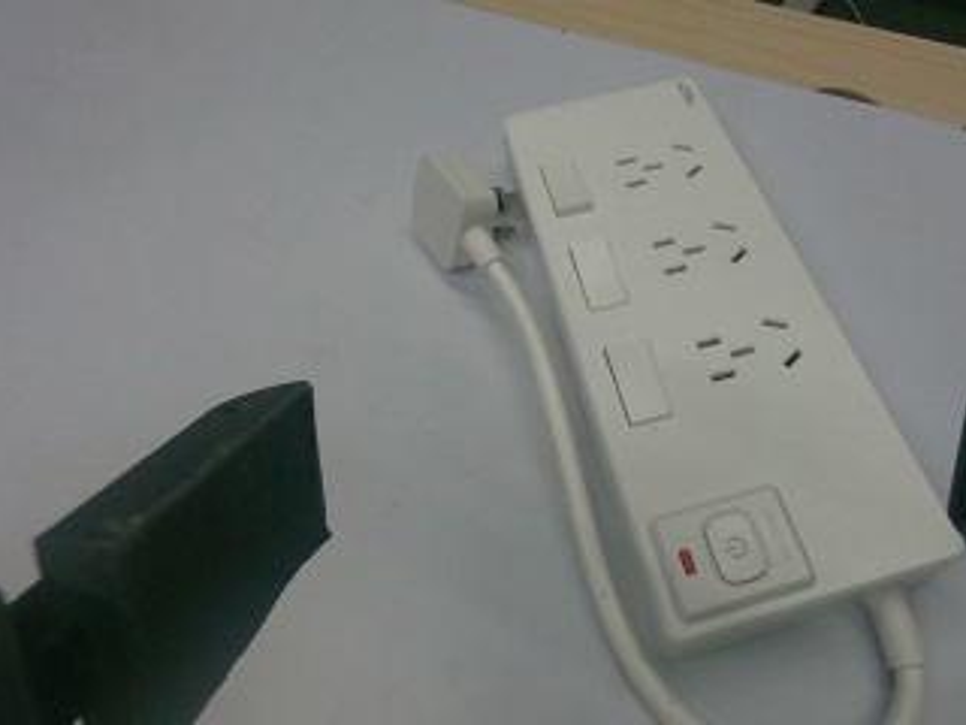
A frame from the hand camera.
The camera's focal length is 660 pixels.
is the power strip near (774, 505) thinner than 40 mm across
no
